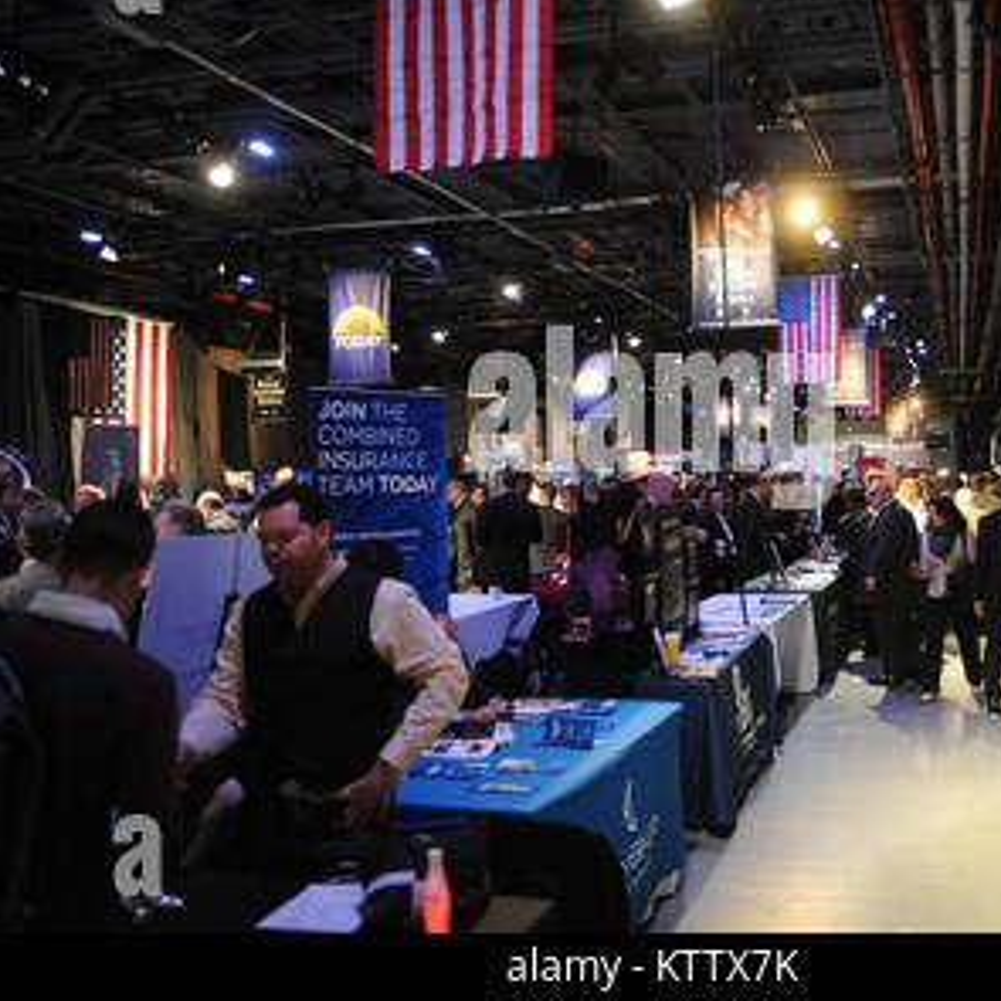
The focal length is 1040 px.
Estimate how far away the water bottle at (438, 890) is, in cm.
194.3
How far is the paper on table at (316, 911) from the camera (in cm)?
211.9
